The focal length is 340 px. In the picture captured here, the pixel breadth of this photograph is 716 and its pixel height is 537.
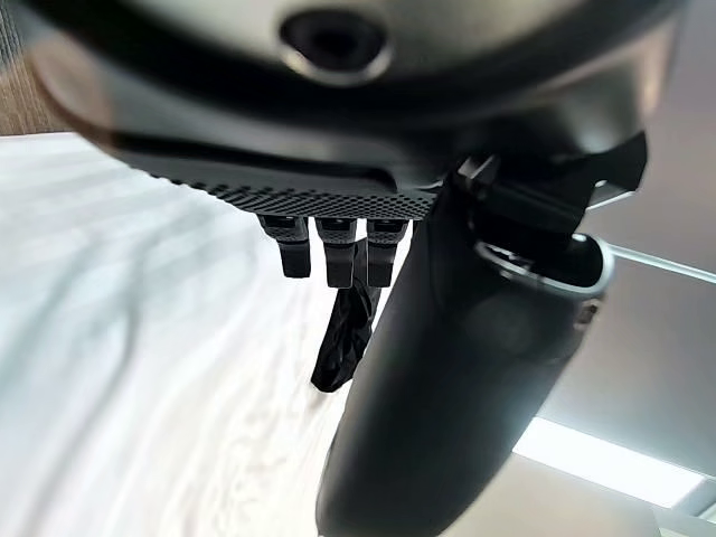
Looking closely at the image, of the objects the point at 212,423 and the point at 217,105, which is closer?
the point at 217,105

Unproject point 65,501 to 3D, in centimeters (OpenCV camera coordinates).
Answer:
(-16.8, 11.9, 18.1)

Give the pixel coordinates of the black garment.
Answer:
[340,342]

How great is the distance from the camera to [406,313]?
63mm

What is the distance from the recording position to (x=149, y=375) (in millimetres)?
225

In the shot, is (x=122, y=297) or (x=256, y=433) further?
(x=256, y=433)

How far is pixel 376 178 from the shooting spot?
66 millimetres

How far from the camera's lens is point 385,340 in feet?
0.221

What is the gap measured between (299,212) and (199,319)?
0.205 meters

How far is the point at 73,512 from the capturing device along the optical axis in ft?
0.606

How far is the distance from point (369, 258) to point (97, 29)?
13.6 centimetres

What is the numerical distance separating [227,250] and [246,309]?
57 millimetres

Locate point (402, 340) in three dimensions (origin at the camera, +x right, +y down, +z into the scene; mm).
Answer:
(5, 11, 63)

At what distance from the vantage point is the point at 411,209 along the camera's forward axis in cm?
9.5

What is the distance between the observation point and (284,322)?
0.387 meters

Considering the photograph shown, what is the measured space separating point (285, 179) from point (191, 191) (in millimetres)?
335

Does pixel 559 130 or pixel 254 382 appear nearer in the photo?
pixel 559 130

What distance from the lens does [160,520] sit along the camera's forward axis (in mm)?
255
